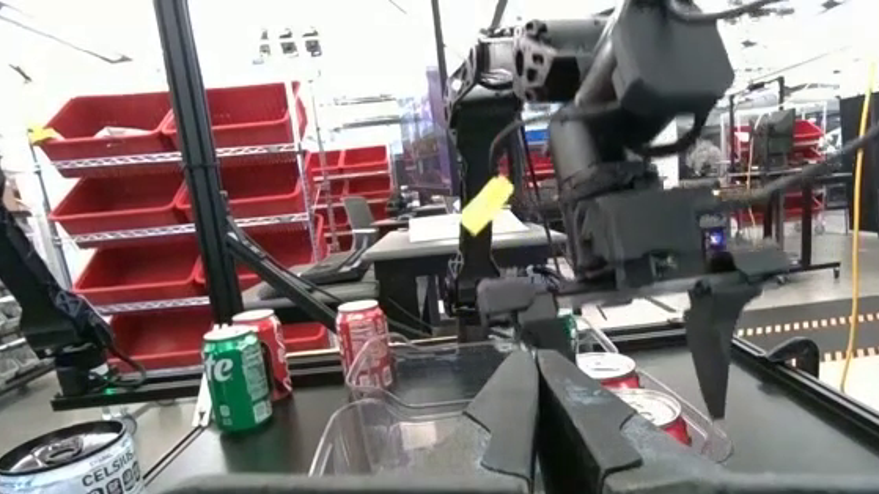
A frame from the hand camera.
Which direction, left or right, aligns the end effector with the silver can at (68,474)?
Left for the silver can at (68,474).
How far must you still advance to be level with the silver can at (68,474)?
Estimated 4.1 inches.
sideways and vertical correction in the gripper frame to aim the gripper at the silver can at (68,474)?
Move 8.5 inches to the left and 4.7 inches down.
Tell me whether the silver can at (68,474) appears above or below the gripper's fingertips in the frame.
The silver can at (68,474) appears below the gripper's fingertips in the frame.
